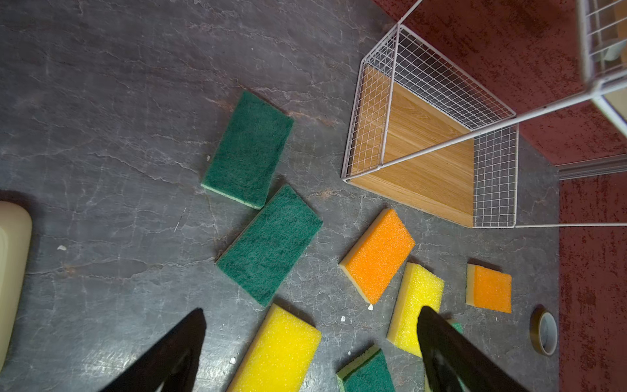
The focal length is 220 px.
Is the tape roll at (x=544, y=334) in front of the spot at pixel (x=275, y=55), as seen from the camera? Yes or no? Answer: No
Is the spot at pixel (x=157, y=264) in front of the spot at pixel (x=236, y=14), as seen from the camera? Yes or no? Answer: Yes
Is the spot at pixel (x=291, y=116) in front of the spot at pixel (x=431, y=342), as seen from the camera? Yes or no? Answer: No
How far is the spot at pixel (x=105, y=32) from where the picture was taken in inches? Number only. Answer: 8.9
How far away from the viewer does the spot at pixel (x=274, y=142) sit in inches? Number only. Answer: 10.6
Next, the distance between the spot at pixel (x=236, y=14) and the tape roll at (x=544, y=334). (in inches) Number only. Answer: 33.8
